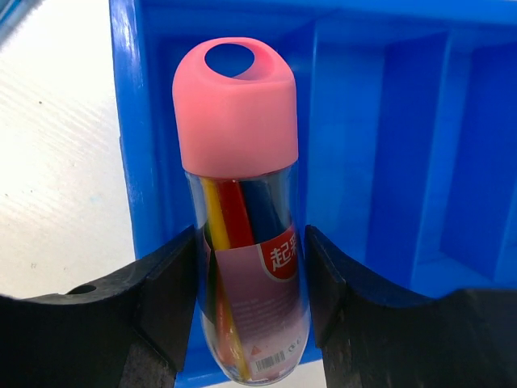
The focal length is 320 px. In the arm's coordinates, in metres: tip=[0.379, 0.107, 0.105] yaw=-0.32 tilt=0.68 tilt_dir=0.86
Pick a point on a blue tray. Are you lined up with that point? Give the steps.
Blue tray: at (406, 82)
Spot straight below the gripper: (253, 232)
Gap right in the image ~ 0.120 m
Gap up in the image ~ 0.073 m
Image right, in the arm's axes = (cos(yaw), sin(yaw)) = (cos(-0.32), sin(-0.32)) = (0.949, -0.315)
Image up, in the arm's axes = (-sin(yaw), cos(yaw)) = (0.315, 0.949)
Move = gap right * image right + gap up * image up = 0.120 * (0.949, -0.315) + 0.073 * (0.315, 0.949) = (0.137, 0.031) m
Goal = tip + move = (0.379, 0.107) + (0.137, 0.031) = (0.516, 0.138) m
Length of the move = sqrt(0.137**2 + 0.031**2) = 0.140 m
Lined up (within 0.02 m)? 0.140 >= 0.02, so no
